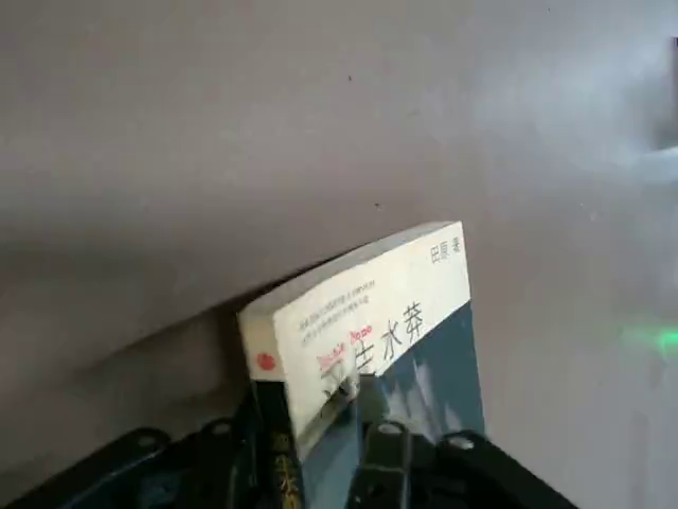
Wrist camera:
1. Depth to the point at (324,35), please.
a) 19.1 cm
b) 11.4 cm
a
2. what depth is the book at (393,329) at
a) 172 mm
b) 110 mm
a
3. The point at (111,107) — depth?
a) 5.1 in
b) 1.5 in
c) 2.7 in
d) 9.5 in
a
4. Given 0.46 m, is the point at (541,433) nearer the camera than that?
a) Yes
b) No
a
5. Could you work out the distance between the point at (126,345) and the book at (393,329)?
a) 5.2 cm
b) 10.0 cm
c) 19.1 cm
b
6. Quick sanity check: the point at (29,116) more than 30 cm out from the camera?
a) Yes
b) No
b
